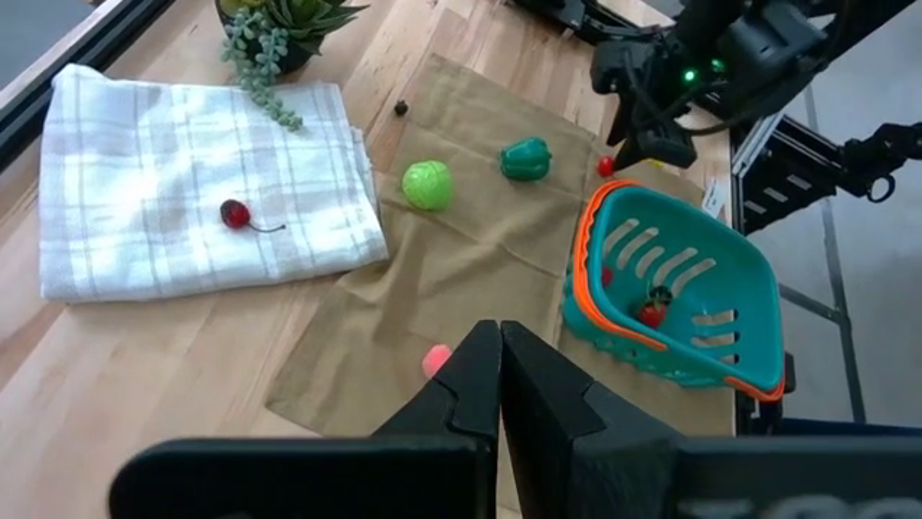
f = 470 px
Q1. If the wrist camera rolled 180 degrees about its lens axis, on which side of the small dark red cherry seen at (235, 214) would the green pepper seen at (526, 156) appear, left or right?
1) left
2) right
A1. 1

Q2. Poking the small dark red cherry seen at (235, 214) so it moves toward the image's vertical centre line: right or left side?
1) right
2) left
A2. 2

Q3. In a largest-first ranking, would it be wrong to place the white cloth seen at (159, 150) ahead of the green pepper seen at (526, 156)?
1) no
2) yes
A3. 1

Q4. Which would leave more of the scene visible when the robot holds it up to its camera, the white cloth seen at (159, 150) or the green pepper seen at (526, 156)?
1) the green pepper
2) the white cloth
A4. 1

